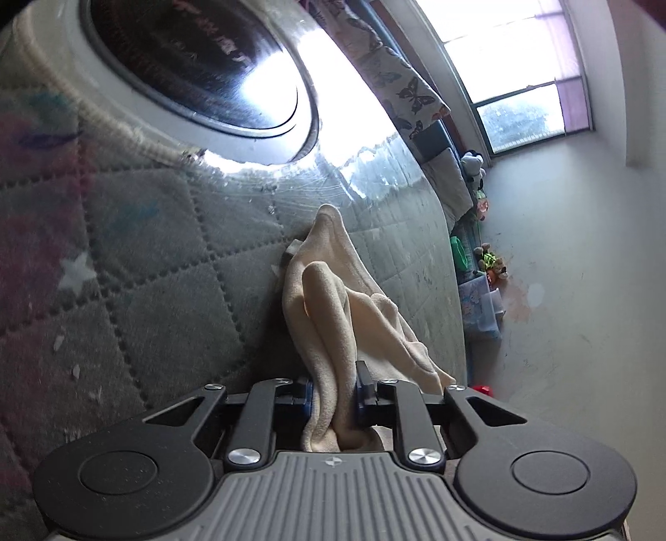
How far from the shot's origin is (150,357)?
0.331ft

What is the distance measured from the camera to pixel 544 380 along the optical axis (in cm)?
165.2

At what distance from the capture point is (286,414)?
3.59 inches

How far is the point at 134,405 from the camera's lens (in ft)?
0.293

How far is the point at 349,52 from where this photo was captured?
132.4cm

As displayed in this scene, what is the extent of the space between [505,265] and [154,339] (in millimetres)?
2600

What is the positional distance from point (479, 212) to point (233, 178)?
104.87 inches

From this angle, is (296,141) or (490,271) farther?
(490,271)

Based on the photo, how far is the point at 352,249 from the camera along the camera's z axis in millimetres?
191

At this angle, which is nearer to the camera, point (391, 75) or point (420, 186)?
point (420, 186)

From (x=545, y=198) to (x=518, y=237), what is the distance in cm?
51.7

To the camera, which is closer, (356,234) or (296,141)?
(296,141)

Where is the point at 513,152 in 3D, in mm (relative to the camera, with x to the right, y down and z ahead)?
(1910, -1488, 2656)

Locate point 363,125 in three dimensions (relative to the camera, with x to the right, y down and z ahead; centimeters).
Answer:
(4.1, -23.4, 38.8)

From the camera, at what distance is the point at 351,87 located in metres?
0.406

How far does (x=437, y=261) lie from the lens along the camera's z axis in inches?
20.63

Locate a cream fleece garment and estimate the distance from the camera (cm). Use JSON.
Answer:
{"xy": [333, 300], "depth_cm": 13.8}

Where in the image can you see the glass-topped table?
(391,200)

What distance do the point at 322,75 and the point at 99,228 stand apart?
34.8cm
